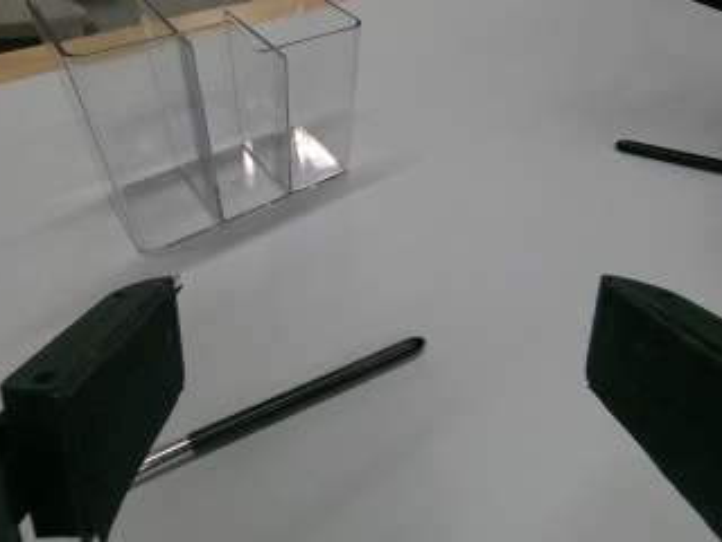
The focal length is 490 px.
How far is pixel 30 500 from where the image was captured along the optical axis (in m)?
0.060

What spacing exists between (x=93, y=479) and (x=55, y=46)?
0.158m

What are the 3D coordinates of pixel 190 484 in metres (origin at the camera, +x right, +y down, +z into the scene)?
(-0.060, 0.075, 0.168)

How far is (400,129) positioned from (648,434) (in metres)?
0.269

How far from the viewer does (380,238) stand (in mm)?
256

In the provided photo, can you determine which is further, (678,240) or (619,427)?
(678,240)

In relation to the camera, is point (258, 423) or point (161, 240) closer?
point (258, 423)

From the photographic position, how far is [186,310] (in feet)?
0.710

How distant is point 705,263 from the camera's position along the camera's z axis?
26.3 centimetres

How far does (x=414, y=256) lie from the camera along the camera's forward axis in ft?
0.818

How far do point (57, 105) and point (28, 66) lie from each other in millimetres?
103

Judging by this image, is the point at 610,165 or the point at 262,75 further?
the point at 610,165

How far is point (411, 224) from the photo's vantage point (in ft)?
0.869

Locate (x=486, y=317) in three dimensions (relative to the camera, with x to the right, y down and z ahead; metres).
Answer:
(0.057, 0.021, 0.228)

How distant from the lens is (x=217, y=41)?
185 mm

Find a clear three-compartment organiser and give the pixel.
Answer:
[217,125]

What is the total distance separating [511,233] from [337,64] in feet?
0.410

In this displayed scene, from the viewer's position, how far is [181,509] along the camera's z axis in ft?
0.535
